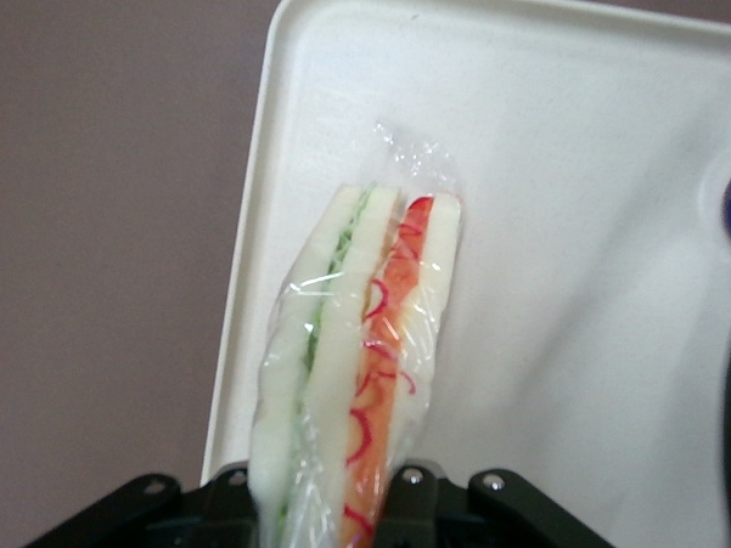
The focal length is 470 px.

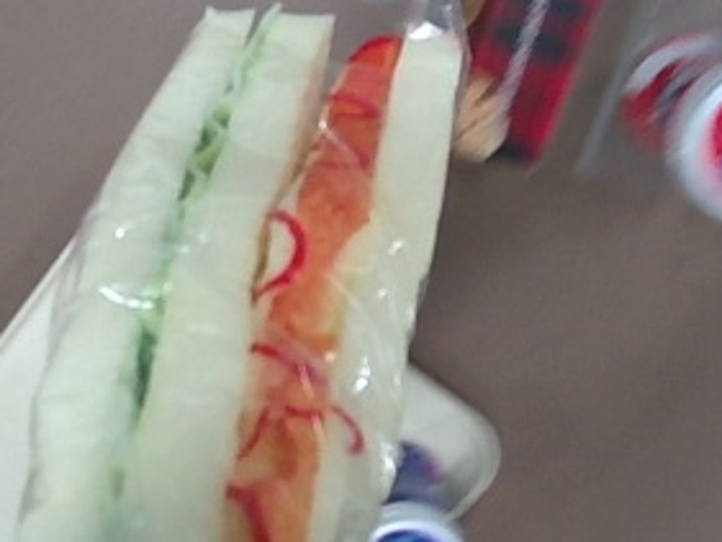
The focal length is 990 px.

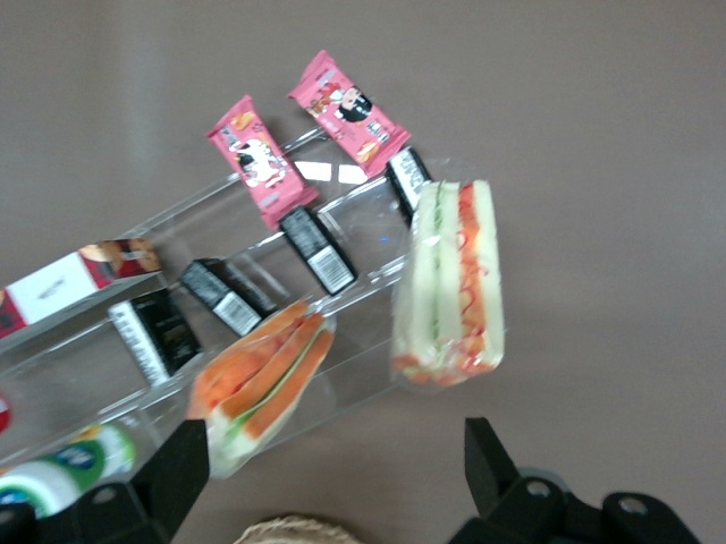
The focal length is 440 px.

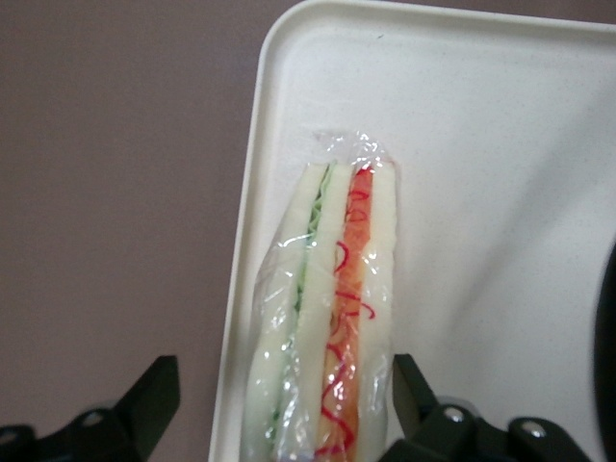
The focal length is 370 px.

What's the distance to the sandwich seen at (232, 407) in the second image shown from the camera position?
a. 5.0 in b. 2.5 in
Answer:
a. 5.0 in
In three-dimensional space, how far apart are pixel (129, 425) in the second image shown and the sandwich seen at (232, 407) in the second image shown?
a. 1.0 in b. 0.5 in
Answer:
b. 0.5 in
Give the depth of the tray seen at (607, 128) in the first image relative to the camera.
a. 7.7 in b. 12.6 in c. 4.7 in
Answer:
a. 7.7 in
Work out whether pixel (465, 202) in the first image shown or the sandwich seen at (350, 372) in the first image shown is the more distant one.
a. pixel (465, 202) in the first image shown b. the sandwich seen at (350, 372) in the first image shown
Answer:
a. pixel (465, 202) in the first image shown
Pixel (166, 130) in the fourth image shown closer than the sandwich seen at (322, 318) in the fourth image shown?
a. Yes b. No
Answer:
b. No
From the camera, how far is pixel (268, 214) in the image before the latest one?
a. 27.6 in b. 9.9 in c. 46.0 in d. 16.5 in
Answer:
d. 16.5 in
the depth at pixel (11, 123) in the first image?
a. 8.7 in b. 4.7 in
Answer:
a. 8.7 in
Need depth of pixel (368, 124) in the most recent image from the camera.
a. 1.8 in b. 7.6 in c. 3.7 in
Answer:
b. 7.6 in
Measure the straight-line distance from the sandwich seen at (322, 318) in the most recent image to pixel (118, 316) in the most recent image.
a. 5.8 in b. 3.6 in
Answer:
a. 5.8 in
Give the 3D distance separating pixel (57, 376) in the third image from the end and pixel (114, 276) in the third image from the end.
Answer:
0.7 in
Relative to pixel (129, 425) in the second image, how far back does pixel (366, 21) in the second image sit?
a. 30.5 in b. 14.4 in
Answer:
b. 14.4 in
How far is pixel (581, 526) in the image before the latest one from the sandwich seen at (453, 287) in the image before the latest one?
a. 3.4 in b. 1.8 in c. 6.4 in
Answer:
c. 6.4 in
